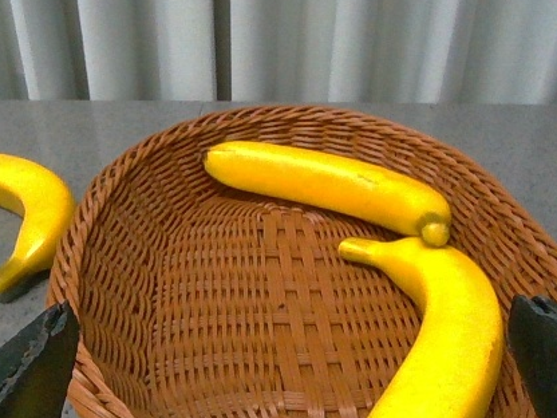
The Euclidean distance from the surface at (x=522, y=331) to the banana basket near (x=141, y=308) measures 9.0 in.
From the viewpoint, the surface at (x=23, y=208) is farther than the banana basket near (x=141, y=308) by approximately 2.7 in.
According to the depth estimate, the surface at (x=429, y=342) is 9.8 in from the camera.
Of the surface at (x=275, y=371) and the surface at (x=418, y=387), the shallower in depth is the surface at (x=418, y=387).
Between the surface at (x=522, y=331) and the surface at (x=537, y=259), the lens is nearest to the surface at (x=522, y=331).
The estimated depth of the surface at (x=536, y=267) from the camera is 10.9 in.
